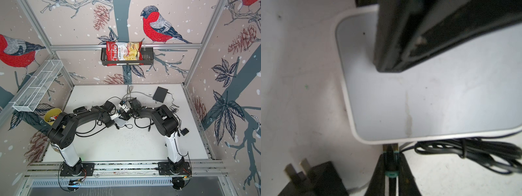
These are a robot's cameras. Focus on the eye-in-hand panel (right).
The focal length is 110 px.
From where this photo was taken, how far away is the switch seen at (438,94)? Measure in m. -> Its depth is about 0.062m.
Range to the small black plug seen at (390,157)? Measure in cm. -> That's 8.2cm.
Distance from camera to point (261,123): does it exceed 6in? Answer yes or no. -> No.
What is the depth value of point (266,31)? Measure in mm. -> About 76mm.
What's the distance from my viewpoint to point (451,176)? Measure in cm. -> 9.8cm or so.
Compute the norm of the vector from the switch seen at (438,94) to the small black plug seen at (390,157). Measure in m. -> They're about 0.055m apart.
